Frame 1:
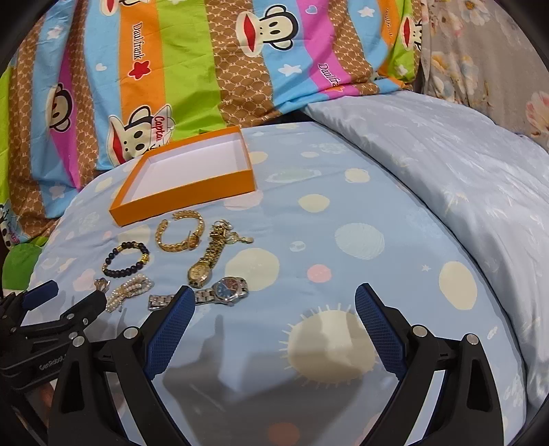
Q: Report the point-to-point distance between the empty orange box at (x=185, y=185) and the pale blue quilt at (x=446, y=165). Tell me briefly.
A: roughly 0.366 m
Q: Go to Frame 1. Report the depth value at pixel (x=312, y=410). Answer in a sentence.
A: It's 0.099 m away.
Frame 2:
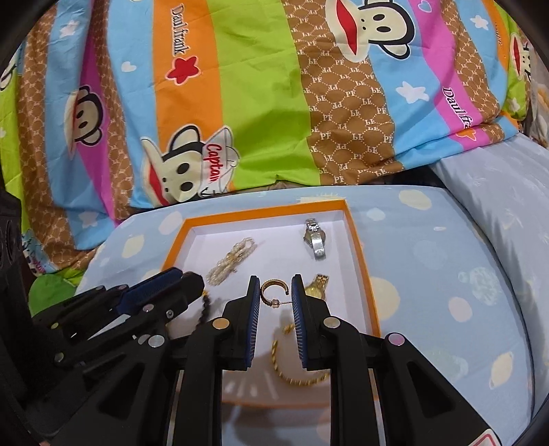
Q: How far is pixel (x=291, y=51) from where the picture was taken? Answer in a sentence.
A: It's 0.272 m away.
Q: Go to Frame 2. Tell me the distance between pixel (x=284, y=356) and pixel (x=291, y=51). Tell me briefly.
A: Roughly 0.432 m in a straight line.
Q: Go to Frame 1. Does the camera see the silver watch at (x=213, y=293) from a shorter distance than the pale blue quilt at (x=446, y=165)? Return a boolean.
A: True
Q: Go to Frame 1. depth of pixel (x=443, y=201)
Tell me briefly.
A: Close to 0.185 m.
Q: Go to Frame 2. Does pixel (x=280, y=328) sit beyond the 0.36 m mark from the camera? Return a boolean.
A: False
